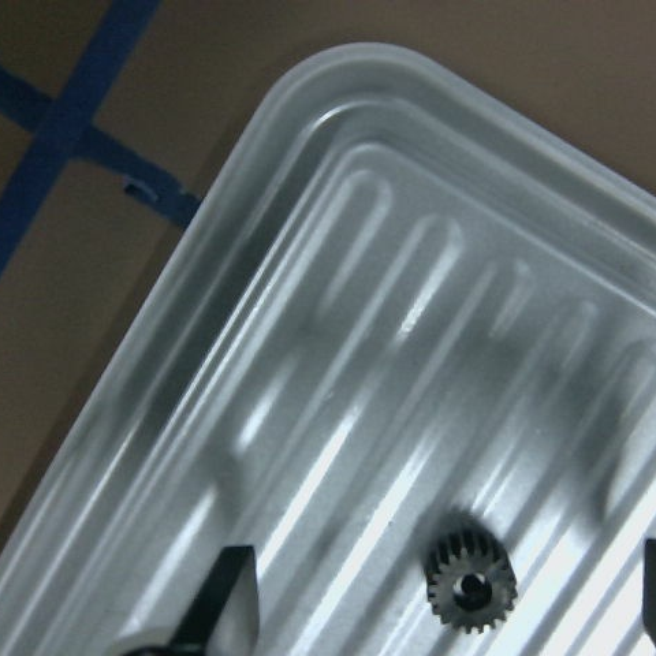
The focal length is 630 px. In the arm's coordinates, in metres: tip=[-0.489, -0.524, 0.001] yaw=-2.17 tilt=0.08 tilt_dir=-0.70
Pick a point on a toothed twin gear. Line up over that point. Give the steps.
Toothed twin gear: at (470, 577)
Going straight down, the gripper lands at: (447, 561)
Error right in the image ~ 0.005 m
Error up in the image ~ -0.002 m
Image right, in the arm's axes = (cos(yaw), sin(yaw)) = (cos(-2.17), sin(-2.17)) = (-0.564, -0.826)
Image up, in the arm's axes = (-sin(yaw), cos(yaw)) = (0.826, -0.564)
Move = error right * image right + error up * image up = 0.005 * (-0.564, -0.826) + (-0.002) * (0.826, -0.564) = (-0.004, -0.003) m
Goal = tip + move = (-0.489, -0.524) + (-0.004, -0.003) = (-0.493, -0.527) m
Distance to move = sqrt((-0.004)**2 + (-0.003)**2) = 0.005 m
Lined up to begin with (within 0.02 m)? 0.005 < 0.02, so yes
